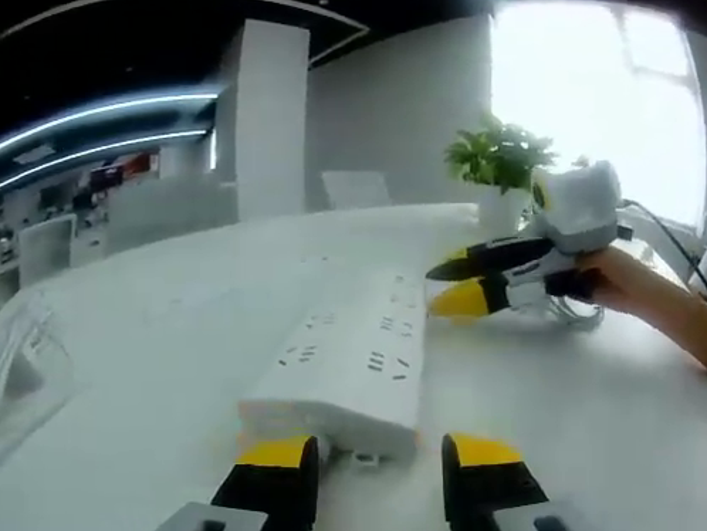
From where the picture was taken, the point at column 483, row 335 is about 22.2 centimeters away.
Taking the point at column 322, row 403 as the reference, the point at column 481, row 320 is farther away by 13.6 centimeters.
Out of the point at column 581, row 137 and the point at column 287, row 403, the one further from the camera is the point at column 581, row 137.
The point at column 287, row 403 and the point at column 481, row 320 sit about 19.6 centimeters from each other.
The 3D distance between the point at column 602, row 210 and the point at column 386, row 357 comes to 21.2 centimeters.
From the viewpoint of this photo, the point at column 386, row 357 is 14.6 centimeters away.
